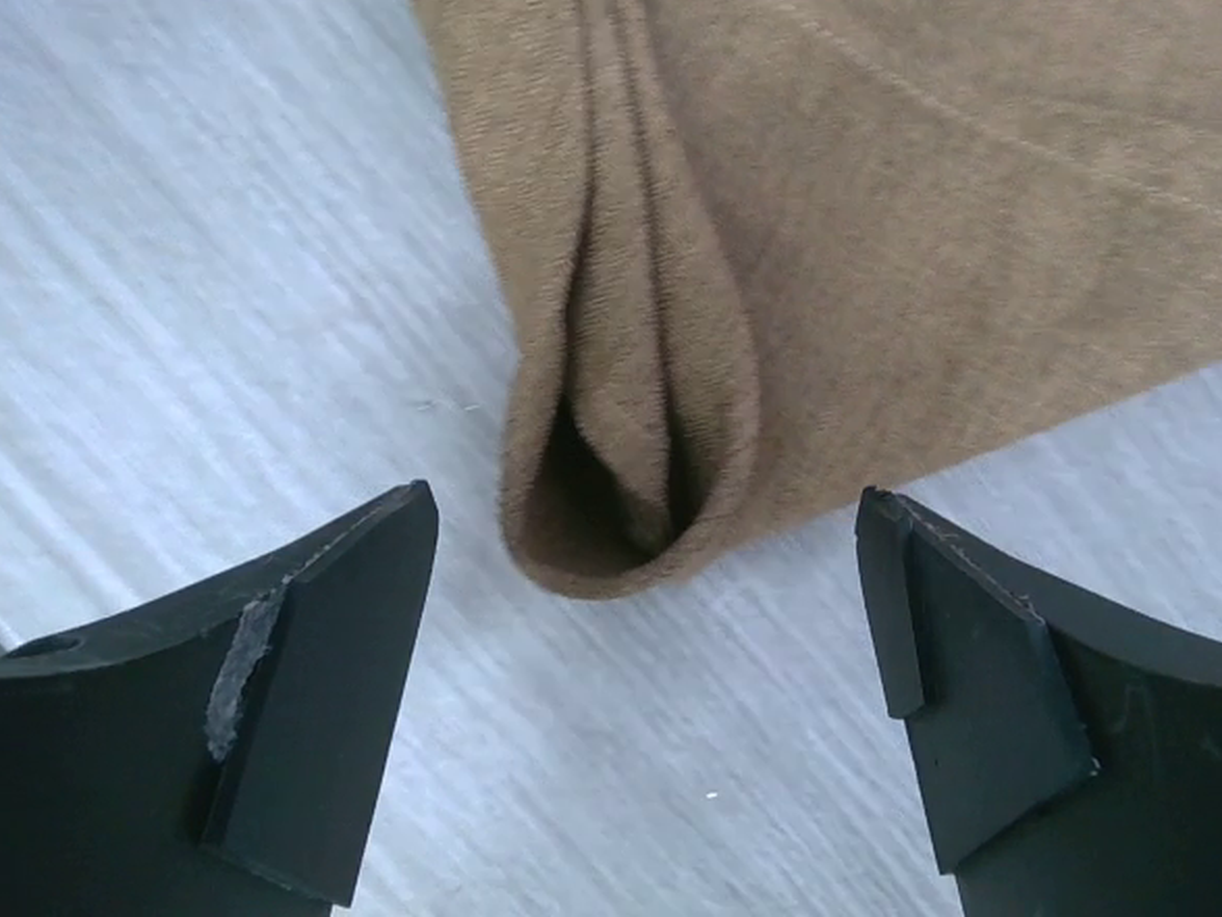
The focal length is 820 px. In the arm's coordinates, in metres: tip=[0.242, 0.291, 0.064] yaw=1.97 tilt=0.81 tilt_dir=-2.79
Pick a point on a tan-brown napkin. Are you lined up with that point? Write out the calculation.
Tan-brown napkin: at (855, 200)
Going straight down, the gripper lands at: (642, 487)
Gap right in the picture ~ 0.051 m
Gap up in the picture ~ 0.066 m
Picture right, in the arm's axes = (cos(yaw), sin(yaw)) = (cos(1.97), sin(1.97)) = (-0.389, 0.921)
Picture up, in the arm's axes = (-sin(yaw), cos(yaw)) = (-0.921, -0.389)
Move = gap right * picture right + gap up * picture up = 0.051 * (-0.389, 0.921) + 0.066 * (-0.921, -0.389) = (-0.081, 0.021) m
New position = tip + move = (0.242, 0.291) + (-0.081, 0.021) = (0.161, 0.312) m
Distance to move = sqrt((-0.081)**2 + 0.021**2) = 0.084 m
Lined up (within 0.02 m)? 0.084 >= 0.02, so no
